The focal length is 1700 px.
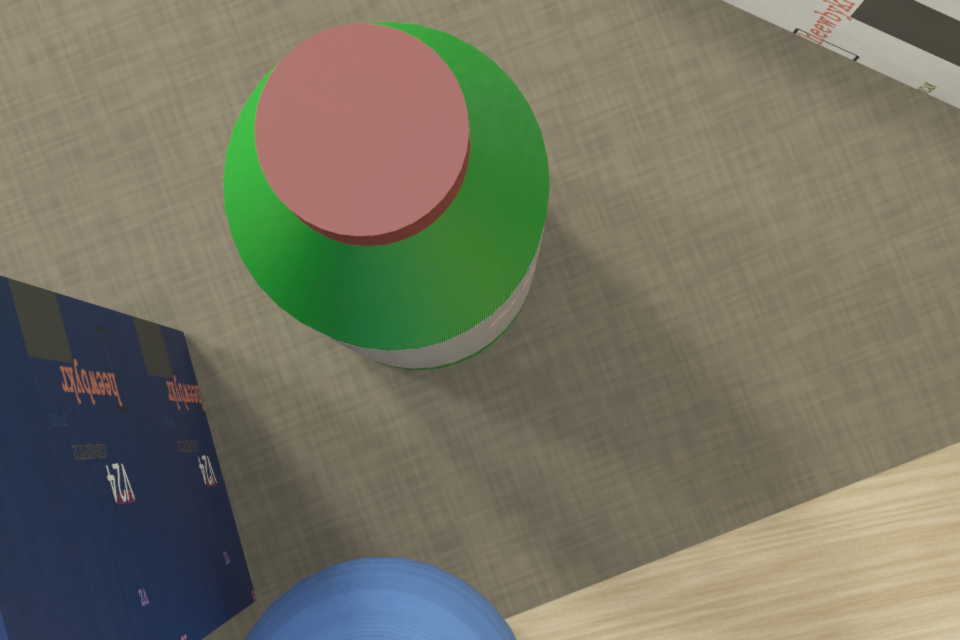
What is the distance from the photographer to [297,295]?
28.0 cm

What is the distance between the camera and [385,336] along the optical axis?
284 millimetres

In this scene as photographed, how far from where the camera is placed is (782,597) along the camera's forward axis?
402mm

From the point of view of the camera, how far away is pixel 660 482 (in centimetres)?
40.4

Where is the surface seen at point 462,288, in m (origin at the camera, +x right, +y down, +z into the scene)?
(-0.003, -0.005, 0.277)

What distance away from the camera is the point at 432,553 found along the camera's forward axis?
403 millimetres

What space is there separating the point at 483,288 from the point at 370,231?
48 millimetres

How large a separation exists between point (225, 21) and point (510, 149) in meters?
0.159

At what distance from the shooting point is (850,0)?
369 mm

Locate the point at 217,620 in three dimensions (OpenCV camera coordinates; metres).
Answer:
(-0.054, 0.062, 0.349)

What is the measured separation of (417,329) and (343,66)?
0.059m

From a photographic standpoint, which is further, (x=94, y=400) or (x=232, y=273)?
(x=232, y=273)

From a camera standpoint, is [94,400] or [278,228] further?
[94,400]

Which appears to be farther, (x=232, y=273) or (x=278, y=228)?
(x=232, y=273)

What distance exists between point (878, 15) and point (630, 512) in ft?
0.418

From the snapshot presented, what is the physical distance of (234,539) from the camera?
396mm

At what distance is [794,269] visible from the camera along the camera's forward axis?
0.407 meters
